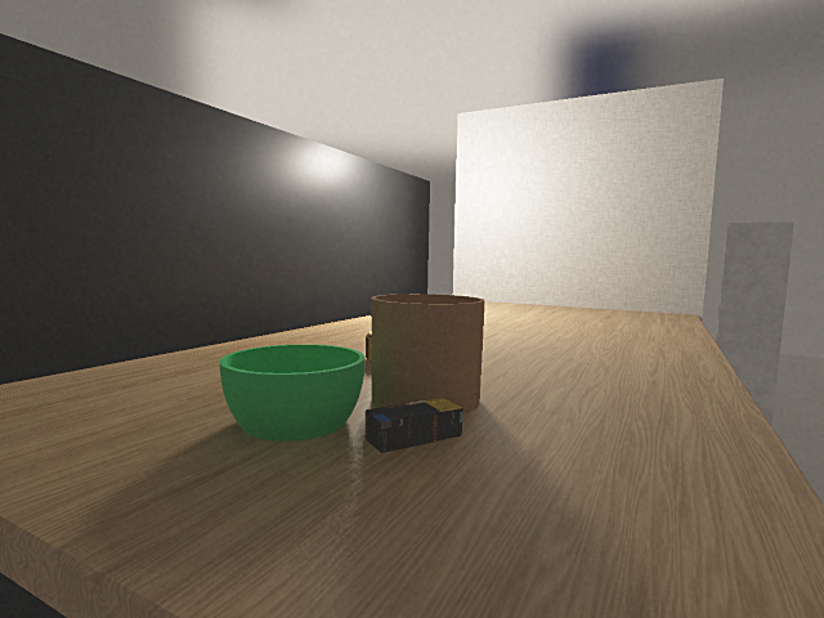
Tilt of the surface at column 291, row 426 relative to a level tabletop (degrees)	65
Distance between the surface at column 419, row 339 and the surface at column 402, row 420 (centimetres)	7.7
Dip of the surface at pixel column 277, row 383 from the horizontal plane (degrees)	88
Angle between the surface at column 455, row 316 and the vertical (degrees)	1
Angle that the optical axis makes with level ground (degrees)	6
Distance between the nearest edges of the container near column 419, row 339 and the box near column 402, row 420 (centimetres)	1.6
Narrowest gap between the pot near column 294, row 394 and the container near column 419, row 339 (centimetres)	1.7
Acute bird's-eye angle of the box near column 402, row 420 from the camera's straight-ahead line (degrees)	60
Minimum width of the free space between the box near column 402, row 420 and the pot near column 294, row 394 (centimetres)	1.6
